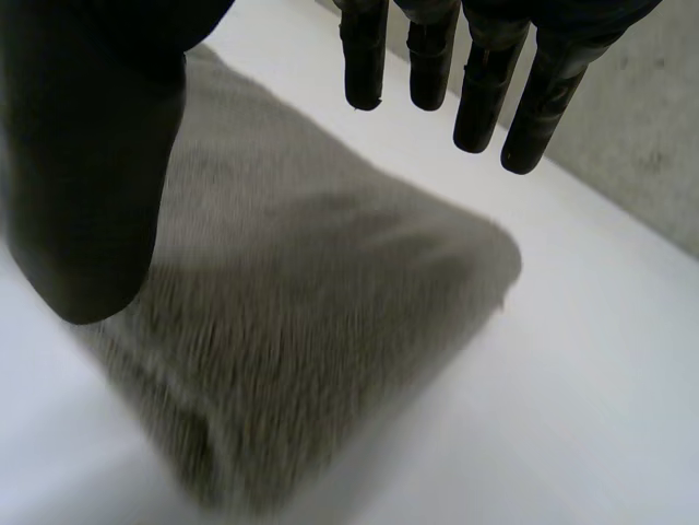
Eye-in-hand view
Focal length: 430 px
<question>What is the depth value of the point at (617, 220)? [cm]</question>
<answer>Around 56.0 cm.</answer>
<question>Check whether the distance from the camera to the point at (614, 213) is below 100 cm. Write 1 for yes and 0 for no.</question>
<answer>1</answer>
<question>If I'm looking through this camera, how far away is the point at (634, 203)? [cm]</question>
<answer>Around 59.3 cm.</answer>
